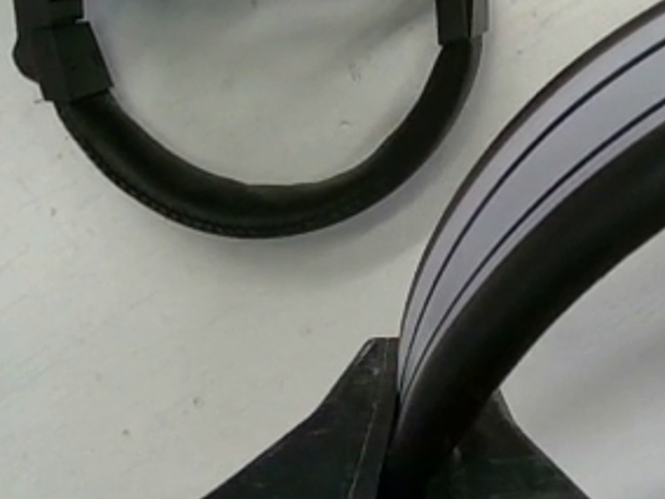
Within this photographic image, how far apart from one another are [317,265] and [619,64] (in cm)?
26.1

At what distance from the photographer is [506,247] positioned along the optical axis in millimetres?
88

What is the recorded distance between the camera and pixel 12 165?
1.252 ft

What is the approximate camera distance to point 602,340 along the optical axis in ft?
1.074

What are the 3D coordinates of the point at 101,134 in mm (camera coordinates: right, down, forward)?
(-78, -40, 332)

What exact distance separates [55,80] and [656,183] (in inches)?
11.08

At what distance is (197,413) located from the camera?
375 millimetres

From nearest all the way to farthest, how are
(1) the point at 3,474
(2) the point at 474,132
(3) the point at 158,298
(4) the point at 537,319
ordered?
(4) the point at 537,319 < (2) the point at 474,132 < (3) the point at 158,298 < (1) the point at 3,474

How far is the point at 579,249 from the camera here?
79mm

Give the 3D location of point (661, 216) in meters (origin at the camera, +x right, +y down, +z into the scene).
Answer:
(0.029, -0.003, 0.077)

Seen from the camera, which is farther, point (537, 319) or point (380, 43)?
point (380, 43)

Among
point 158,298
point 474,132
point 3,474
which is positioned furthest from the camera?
point 3,474

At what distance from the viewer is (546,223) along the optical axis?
0.082 metres

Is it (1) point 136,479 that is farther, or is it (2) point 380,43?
(1) point 136,479

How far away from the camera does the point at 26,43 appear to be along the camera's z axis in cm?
33.1

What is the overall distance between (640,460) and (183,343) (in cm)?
18.2

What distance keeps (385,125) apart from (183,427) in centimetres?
14.6

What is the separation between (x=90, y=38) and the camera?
34.1cm

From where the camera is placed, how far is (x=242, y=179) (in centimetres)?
35.6

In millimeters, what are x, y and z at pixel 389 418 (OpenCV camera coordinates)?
(7, 20, 109)

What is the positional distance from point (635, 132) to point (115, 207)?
31.1 cm

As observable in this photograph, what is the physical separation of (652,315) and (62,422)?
240mm

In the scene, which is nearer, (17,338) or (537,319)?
(537,319)
